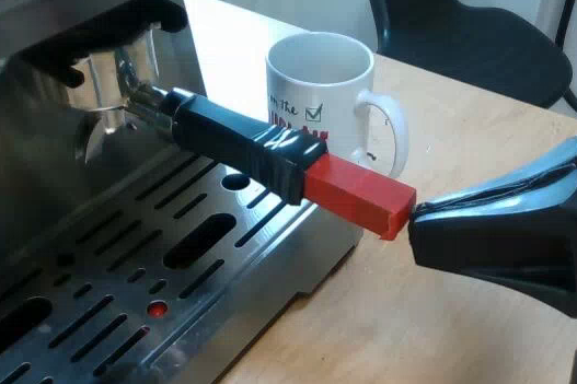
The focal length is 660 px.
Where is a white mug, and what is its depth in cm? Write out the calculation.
Location: (323, 92)
Edges: (266, 56), (407, 127)
Size in the image = sqrt((407 - 266)^2 + (127 - 56)^2) = 158 px
Real size ≈ 11.6 cm
Depth = focal length * real size / size in the image = 660 * 11.6 / 158 = 48.5 cm
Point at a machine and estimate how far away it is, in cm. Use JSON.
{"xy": [53, 196], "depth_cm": 38.8}
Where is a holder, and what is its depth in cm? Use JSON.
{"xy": [125, 101], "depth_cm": 32.0}
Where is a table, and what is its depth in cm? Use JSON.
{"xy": [426, 382], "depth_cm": 40.1}
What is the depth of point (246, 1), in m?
1.558
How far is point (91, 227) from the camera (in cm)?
40.2
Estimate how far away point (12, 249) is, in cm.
37.7
